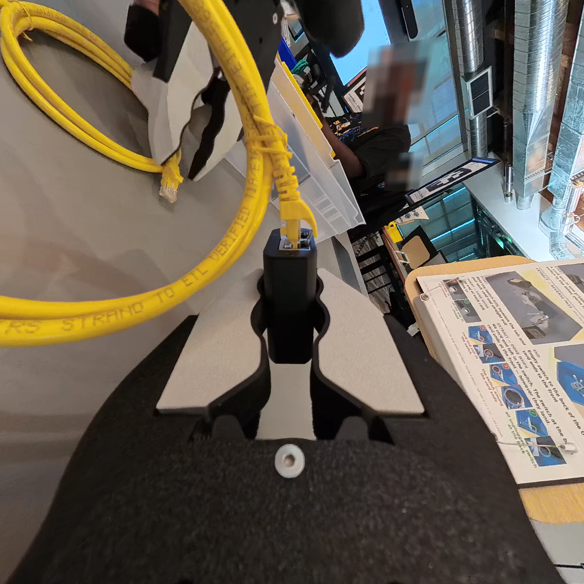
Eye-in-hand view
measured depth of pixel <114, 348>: 130 mm
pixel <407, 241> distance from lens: 2851 mm
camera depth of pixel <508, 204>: 4787 mm
